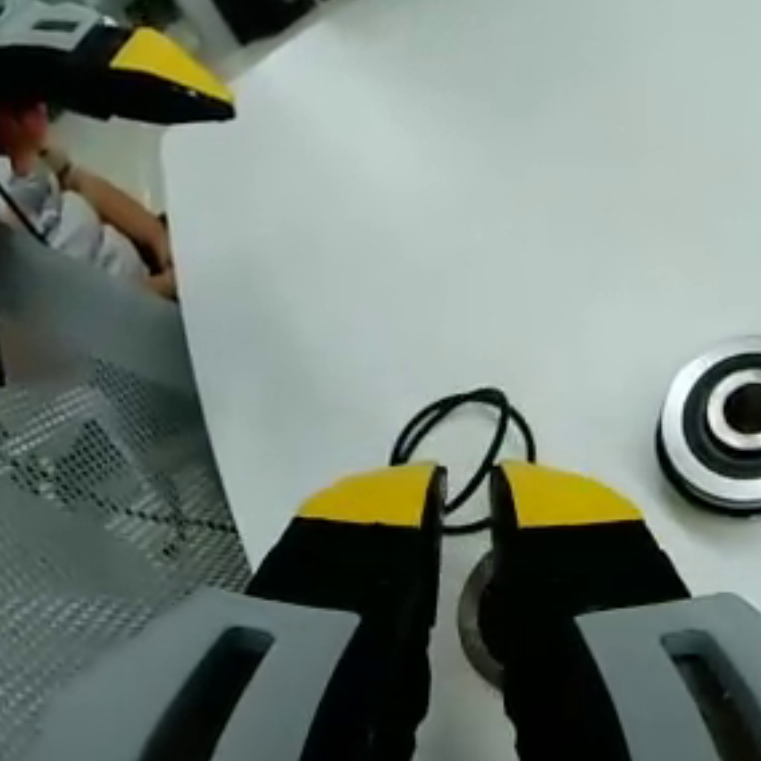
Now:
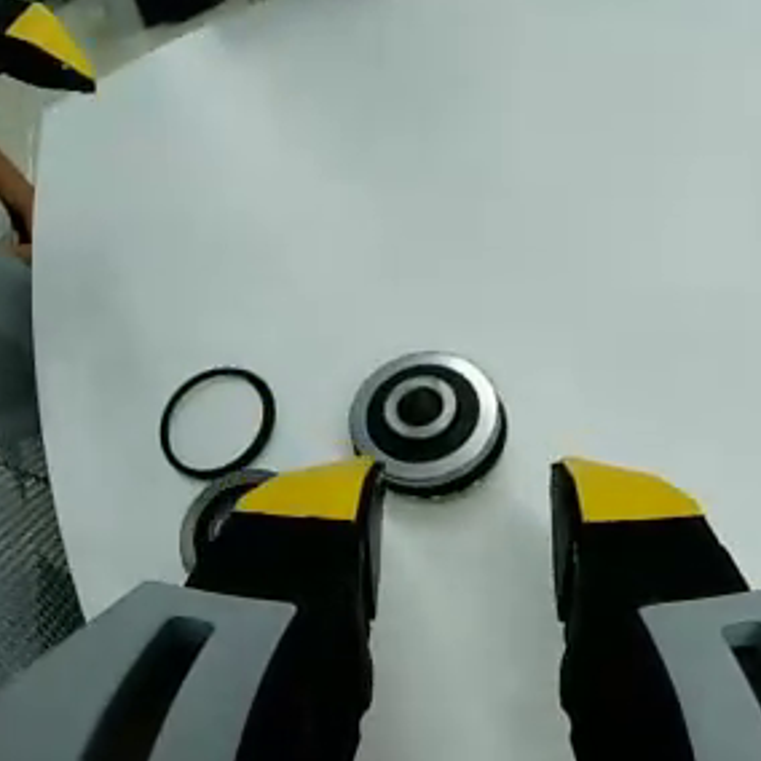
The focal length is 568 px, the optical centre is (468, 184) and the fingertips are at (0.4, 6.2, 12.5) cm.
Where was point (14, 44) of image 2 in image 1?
[123, 76]
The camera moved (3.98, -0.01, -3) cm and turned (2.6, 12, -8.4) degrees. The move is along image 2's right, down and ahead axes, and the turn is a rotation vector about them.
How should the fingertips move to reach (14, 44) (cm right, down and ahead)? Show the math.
Match in image 1: (123, 76)
Lens distortion: too large to triangulate
Estimated depth: about 16.4 cm
Right of the camera: about -17.7 cm
Down from the camera: about -5.5 cm
From the fingertips = (right, down, depth) - fingertips = (-17.7, -5.5, 16.4) - (0.4, 6.2, 12.5) = (-18.1, -11.7, 3.9) cm
Would the fingertips close on that exact spot? no
